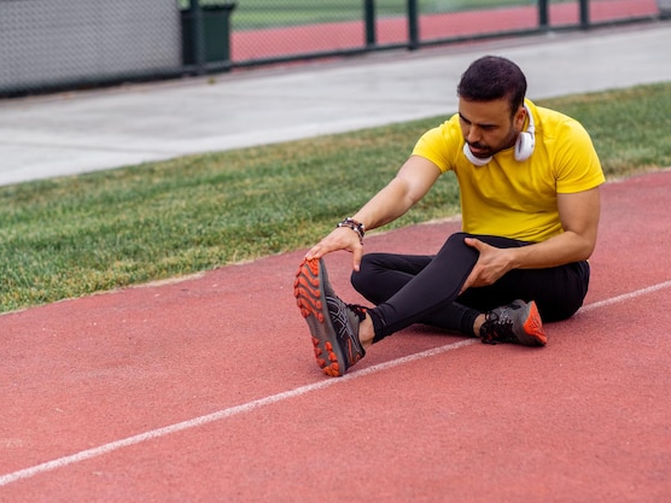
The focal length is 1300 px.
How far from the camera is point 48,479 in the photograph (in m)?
4.16

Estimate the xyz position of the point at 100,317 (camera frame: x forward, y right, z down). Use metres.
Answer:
(6.29, -1.14, 0.32)

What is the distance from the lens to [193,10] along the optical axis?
18.3 m

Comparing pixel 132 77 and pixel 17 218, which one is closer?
pixel 17 218

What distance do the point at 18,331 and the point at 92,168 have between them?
5.00 m

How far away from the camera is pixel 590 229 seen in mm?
5377

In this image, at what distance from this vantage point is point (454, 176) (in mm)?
9656

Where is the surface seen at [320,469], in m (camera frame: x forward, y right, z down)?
(4.10, -0.05, 0.69)

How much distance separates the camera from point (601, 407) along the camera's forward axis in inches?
180

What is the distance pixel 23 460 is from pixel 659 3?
23.9 metres

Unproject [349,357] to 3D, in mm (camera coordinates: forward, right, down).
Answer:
(5047, 54, 414)

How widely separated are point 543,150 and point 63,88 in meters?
12.8

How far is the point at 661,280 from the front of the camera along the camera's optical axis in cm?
640

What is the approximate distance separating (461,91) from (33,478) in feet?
7.04

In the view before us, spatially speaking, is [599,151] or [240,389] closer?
[240,389]

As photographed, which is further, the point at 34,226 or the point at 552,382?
the point at 34,226

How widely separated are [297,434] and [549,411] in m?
0.89

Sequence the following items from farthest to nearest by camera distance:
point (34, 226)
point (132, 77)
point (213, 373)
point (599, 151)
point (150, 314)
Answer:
point (132, 77)
point (599, 151)
point (34, 226)
point (150, 314)
point (213, 373)

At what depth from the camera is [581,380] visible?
193 inches

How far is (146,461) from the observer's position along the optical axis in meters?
4.26

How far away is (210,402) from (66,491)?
93 centimetres

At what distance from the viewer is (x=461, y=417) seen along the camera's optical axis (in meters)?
4.52

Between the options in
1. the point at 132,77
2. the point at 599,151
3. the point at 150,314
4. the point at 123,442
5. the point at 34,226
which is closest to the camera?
the point at 123,442
